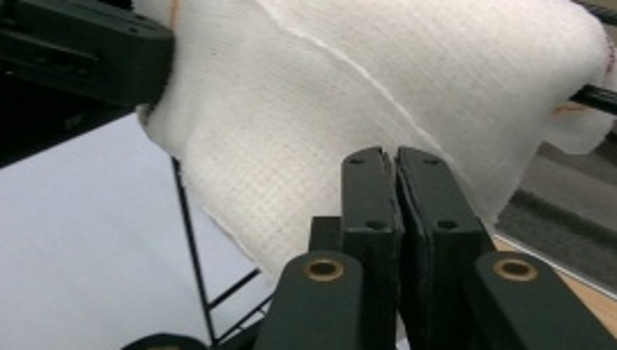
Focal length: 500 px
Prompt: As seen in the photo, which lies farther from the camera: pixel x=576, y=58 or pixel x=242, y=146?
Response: pixel x=242, y=146

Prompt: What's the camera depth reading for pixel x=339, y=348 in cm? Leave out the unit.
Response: 5.3

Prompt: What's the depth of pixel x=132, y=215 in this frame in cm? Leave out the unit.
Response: 46.8

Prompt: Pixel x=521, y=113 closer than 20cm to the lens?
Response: yes

